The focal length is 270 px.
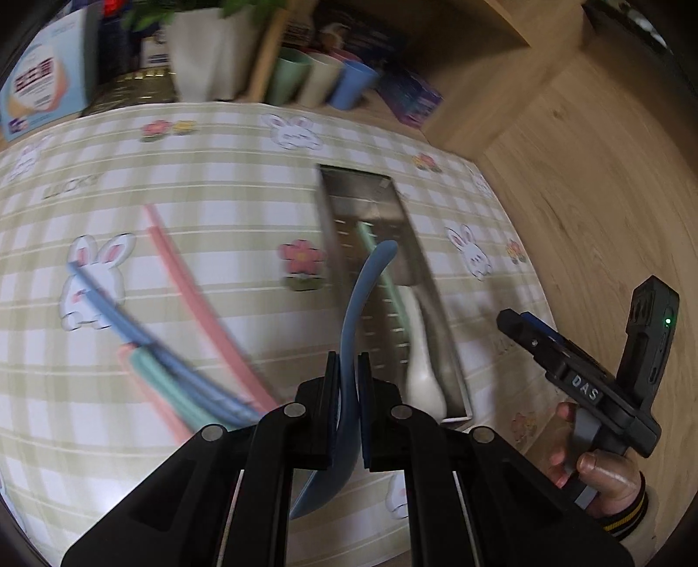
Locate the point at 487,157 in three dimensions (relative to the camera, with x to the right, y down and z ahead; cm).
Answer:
(35.4, -33.4, 54.7)

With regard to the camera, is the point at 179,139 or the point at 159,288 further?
the point at 179,139

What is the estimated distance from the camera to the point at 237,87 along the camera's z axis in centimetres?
33.4

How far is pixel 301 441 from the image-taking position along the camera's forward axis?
0.07m

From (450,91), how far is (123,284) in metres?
0.69

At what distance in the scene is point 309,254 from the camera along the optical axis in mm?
257

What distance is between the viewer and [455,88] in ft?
1.48

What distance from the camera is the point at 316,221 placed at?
27.9cm

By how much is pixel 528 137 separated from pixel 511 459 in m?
0.66

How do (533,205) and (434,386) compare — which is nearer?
(434,386)

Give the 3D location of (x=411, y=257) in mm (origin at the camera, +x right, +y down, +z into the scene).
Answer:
(67, -34, 273)

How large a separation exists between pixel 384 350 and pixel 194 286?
179 millimetres

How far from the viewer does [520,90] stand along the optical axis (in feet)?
1.19

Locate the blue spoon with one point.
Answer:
[364,297]

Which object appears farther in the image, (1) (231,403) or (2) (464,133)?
(2) (464,133)

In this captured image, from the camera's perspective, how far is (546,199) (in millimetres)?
432

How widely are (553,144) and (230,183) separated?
61.7cm

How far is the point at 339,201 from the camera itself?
306 mm
